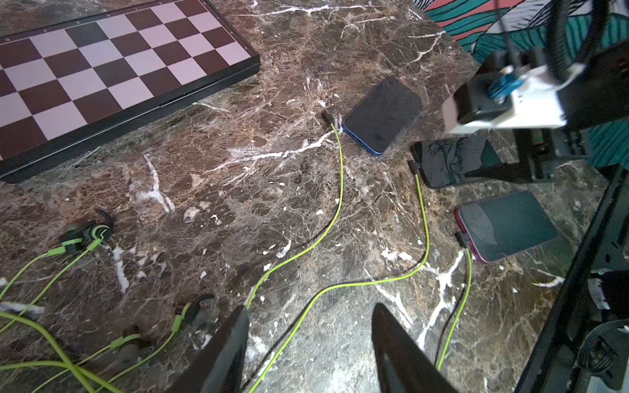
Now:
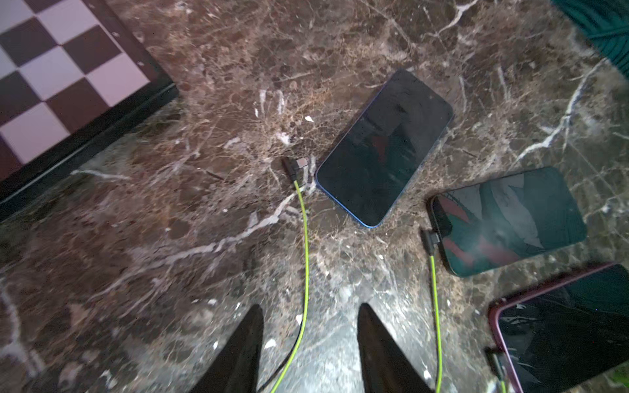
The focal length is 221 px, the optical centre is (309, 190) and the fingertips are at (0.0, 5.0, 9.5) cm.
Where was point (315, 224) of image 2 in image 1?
[343, 150]
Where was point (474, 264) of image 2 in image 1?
[443, 182]
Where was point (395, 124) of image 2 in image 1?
[389, 102]
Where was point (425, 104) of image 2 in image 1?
[405, 95]
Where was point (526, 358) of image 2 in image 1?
[480, 237]
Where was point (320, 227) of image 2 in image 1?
[347, 152]
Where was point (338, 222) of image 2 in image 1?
[358, 151]
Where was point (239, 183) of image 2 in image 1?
[296, 123]
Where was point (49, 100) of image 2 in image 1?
[195, 57]
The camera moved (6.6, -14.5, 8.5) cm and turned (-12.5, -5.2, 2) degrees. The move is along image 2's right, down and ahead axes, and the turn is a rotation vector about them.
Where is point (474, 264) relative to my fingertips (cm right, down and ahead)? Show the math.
Same point in image 1: (443, 182)
Lens distortion: small
Without the rotation = (443, 182) rotated by (12.5, 5.2, -2) degrees = (477, 125)
Shift in y = 125 − 264 = -139 px
Pixels from centre = 125 − 190 = -65 px
Depth = (focal length × move down − pixels from centre × move ahead) / shift = (221 × (-14.5) − (-65) × 8.5) / (-139) = (-3204.5 − (-552.5)) / (-139) = -2652 / (-139) = 19.1 cm
Right of the camera ≈ 14.4 cm
Down from the camera ≈ 6.0 cm
From the fingertips = (right, down, depth) − fingertips = (14.4, 6.0, 19.1) − (0.0, 5.0, 9.5) = (14.4, 1.0, 9.6) cm
Would closing now pinch that exact spot? no
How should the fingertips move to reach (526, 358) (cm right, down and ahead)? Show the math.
Same point in image 1: (480, 237)
Lens distortion: small
Without the rotation = (480, 237) rotated by (12.5, 5.2, -2) degrees = (511, 183)
Shift in y = 183 − 358 = -175 px
Pixels from centre = 183 − 190 = -7 px
Depth = (focal length × move down − pixels from centre × move ahead) / shift = (221 × (-14.5) − (-7) × 8.5) / (-175) = (-3204.5 − (-59.5)) / (-175) = -3145 / (-175) = 18.0 cm
Right of the camera ≈ 17.8 cm
Down from the camera ≈ 12.9 cm
From the fingertips = (right, down, depth) − fingertips = (17.8, 12.9, 18.0) − (0.0, 5.0, 9.5) = (17.8, 7.9, 8.5) cm
Would closing now pinch that exact spot? no
